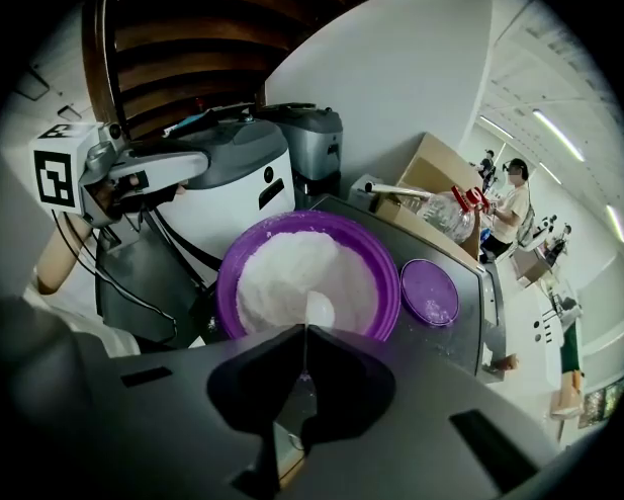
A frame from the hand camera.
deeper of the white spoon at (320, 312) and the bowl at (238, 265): The bowl.
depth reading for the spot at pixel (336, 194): 125.3 cm.
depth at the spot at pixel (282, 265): 17.0 cm.
